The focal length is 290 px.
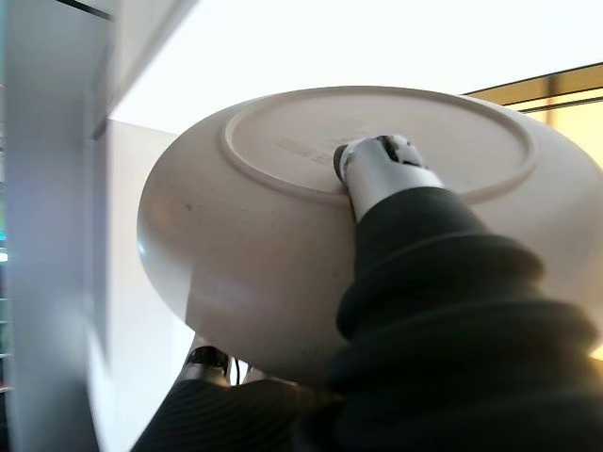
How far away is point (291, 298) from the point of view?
0.254ft

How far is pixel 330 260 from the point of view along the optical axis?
8.1 cm

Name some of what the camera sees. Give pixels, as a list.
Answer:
- white plate (283, 236)

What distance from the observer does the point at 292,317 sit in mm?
76

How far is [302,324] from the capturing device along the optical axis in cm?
7.6

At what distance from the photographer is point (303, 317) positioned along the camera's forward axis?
3.00 inches

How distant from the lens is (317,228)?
85 mm
